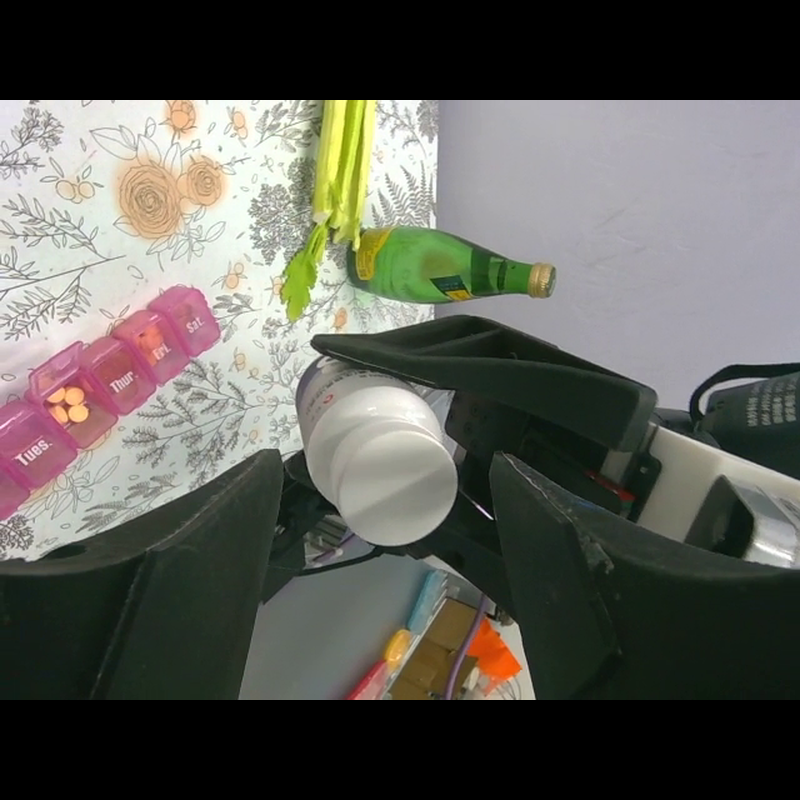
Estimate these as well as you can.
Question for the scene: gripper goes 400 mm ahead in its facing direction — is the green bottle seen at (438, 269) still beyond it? No
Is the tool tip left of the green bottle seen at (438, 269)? Yes
